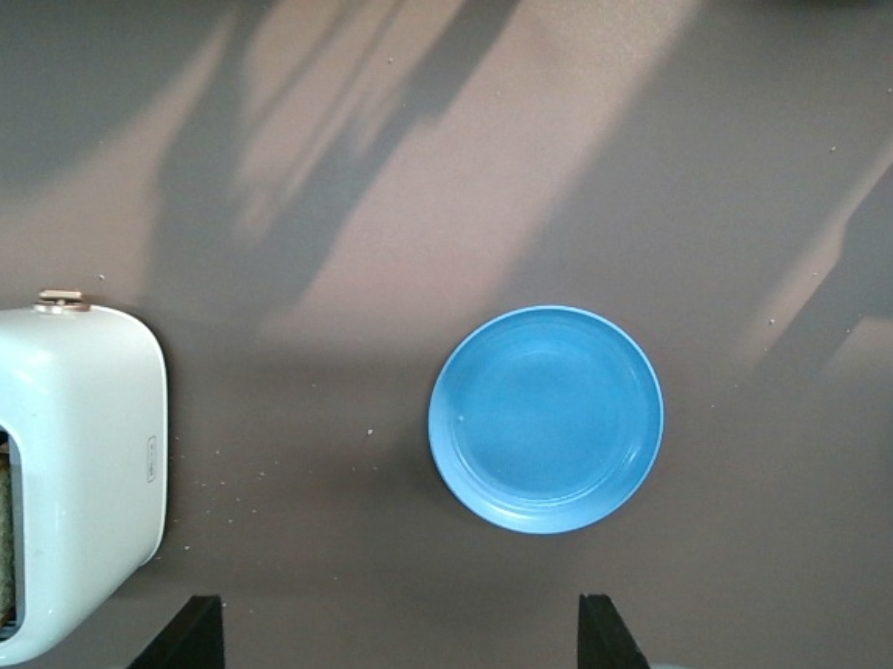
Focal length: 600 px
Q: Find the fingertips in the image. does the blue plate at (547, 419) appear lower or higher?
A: higher
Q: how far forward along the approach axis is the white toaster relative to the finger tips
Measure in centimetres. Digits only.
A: 21.3
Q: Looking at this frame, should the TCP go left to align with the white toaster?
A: yep
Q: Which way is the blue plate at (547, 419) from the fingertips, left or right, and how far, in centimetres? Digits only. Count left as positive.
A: -10.2
